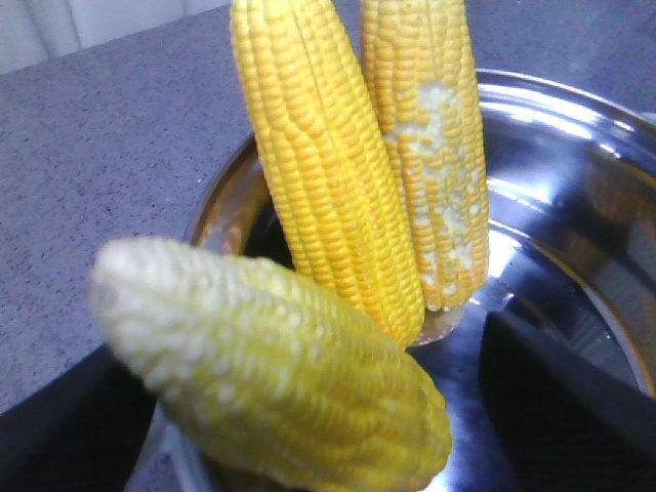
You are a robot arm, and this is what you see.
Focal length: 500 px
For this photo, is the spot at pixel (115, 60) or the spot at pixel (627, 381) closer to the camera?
the spot at pixel (627, 381)
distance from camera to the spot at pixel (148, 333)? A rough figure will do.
8 centimetres
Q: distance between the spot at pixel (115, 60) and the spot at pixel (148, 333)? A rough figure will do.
45 centimetres
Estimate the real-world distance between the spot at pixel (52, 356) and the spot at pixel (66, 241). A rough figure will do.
8 centimetres
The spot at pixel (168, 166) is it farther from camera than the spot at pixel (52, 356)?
yes
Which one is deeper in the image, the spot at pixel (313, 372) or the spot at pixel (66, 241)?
the spot at pixel (66, 241)
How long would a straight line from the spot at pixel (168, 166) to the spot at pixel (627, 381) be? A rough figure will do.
32 centimetres
